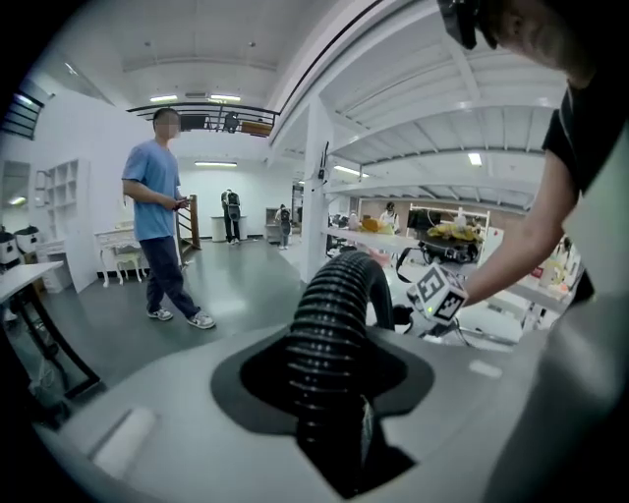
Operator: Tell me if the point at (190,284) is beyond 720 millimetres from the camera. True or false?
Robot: true
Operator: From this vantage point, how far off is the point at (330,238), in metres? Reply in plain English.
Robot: The point at (330,238) lies at roughly 3.543 metres from the camera.
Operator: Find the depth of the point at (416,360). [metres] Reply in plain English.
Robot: The point at (416,360) is at a depth of 0.063 metres.
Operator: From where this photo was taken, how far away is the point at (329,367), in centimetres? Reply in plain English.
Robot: In this image, the depth of the point at (329,367) is roughly 7.0 centimetres.
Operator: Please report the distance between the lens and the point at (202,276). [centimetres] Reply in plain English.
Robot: Along the camera's viewing axis, the point at (202,276) is 179.2 centimetres out.
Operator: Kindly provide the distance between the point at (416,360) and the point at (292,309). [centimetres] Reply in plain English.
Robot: The real-world distance between the point at (416,360) and the point at (292,309) is approximately 141.7 centimetres.
